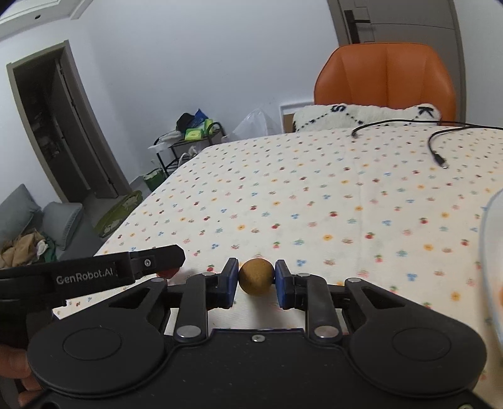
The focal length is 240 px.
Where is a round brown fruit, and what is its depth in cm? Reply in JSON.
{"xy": [256, 277], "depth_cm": 12.6}
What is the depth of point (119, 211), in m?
2.17
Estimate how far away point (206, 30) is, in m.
1.32
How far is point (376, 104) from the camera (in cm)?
64.4
